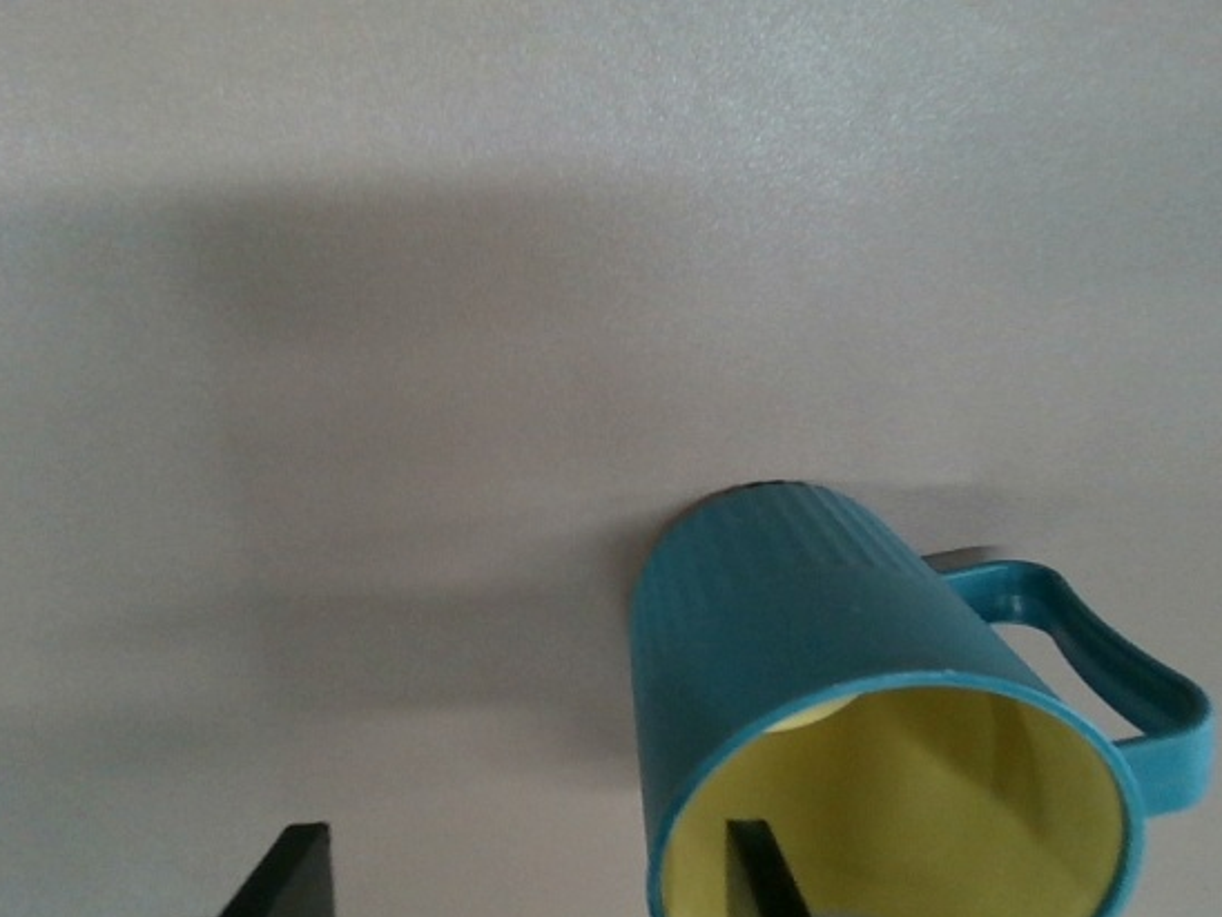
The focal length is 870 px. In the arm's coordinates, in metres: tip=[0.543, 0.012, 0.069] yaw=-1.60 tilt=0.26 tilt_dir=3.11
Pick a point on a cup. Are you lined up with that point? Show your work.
Cup: pixel (884, 748)
Going straight down, the gripper lands at: (541, 662)
Gap right in the picture ≈ 0.082 m
Gap up in the picture ≈ -0.007 m
Picture right, in the arm's axes = (cos(yaw), sin(yaw)) = (cos(-1.60), sin(-1.60)) = (-0.029, -1.000)
Picture up, in the arm's axes = (-sin(yaw), cos(yaw)) = (1.000, -0.029)
Move = gap right × picture right + gap up × picture up = 0.082 × (-0.029, -1.000) + (-0.007) × (1.000, -0.029) = (-0.009, -0.082) m
Goal = tip + move = (0.543, 0.012) + (-0.009, -0.082) = (0.534, -0.070) m
Distance to move = √((-0.009)² + (-0.082)²) = 0.082 m
Lined up (within 0.02 m)? 0.082 ≥ 0.02, so no
